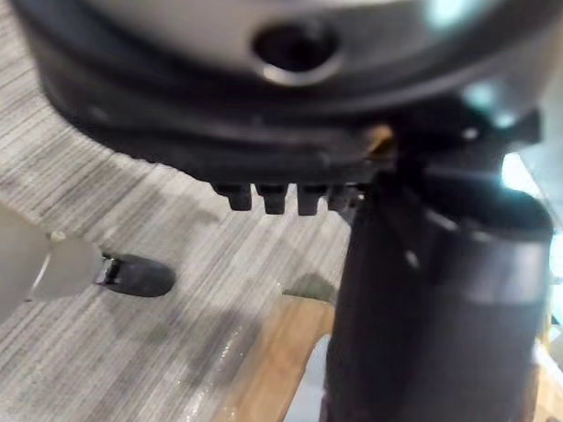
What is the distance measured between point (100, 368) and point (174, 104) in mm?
648

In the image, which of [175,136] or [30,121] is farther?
[30,121]

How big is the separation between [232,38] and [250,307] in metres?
0.687

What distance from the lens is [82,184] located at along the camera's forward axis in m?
0.557

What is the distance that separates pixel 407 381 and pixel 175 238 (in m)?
0.621

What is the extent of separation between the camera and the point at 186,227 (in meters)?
0.627

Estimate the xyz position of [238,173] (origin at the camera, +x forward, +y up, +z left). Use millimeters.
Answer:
(75, 10, 11)

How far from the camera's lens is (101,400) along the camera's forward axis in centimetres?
50.8

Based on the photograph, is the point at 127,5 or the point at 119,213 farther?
the point at 119,213

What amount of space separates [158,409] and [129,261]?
319 millimetres

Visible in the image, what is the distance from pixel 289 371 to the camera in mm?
492

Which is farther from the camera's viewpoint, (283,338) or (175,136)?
(283,338)

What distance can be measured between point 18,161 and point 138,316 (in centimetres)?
35.8

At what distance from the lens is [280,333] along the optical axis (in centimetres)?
56.7

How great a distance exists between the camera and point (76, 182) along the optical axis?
1.819ft

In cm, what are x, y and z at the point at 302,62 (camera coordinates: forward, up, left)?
(4.6, 2.4, -0.4)

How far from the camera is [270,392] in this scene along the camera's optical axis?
1.613 ft

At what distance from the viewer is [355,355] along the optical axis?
56mm

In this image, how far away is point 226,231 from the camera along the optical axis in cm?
66.8

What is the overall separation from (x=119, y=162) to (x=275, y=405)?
56.0 centimetres

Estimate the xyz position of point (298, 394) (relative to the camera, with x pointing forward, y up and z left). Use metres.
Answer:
(0.444, -0.309, -0.029)
